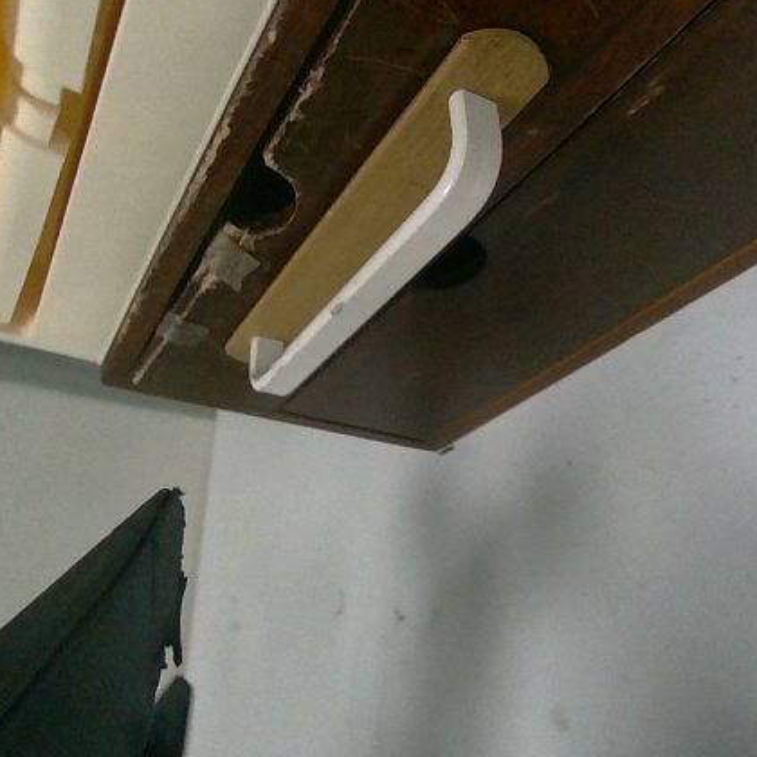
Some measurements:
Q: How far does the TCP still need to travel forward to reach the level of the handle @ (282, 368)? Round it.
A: 17cm
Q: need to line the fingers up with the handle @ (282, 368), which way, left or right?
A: Left
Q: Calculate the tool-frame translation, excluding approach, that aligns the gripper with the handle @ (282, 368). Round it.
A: Left: 5cm, then down: 9cm
